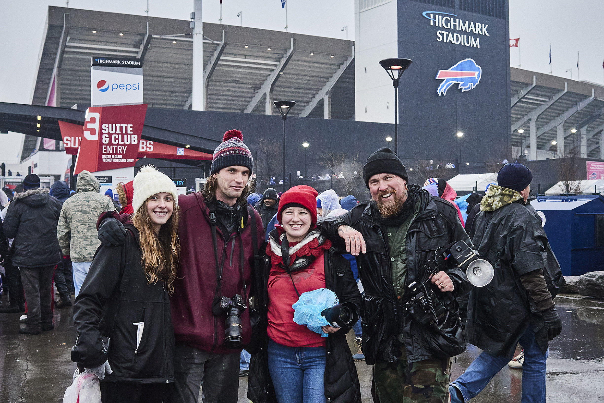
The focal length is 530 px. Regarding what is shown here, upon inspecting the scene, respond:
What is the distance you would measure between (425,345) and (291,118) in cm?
3483

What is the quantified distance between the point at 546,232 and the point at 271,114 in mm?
35421

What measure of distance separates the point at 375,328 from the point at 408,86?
3991 cm

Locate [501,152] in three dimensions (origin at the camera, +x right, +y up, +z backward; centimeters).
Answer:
(1675, 415, -4409)

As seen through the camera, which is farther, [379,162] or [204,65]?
[204,65]

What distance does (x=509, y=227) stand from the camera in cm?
370

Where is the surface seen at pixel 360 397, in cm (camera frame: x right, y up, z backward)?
(32, -109, -291)

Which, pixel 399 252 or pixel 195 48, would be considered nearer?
pixel 399 252

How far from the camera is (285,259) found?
9.55 feet

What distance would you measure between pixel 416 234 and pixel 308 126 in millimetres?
35144

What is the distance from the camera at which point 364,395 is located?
4.73 meters

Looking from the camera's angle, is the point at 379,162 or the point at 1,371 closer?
the point at 379,162

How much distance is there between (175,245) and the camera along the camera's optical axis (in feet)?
9.37

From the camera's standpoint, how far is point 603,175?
145ft

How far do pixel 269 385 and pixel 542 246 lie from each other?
2.11 m

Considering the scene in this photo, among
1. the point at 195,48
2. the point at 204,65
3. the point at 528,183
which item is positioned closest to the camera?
the point at 528,183

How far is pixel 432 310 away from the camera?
9.07 ft

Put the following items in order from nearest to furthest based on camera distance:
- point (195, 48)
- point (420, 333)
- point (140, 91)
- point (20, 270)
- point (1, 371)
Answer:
point (420, 333) → point (1, 371) → point (20, 270) → point (140, 91) → point (195, 48)

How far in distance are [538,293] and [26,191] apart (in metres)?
6.35

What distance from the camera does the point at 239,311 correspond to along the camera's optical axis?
2.84m

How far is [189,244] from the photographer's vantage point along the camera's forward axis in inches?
114

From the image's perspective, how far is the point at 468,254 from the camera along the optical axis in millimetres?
2740

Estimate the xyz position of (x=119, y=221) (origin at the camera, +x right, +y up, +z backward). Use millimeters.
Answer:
(-974, -105, -2807)
